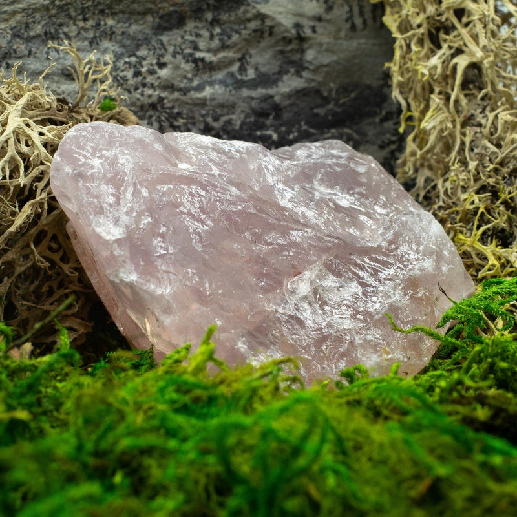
Prompt: Give me the longest visible dimension of the raw crystal.
Response: 100 millimetres

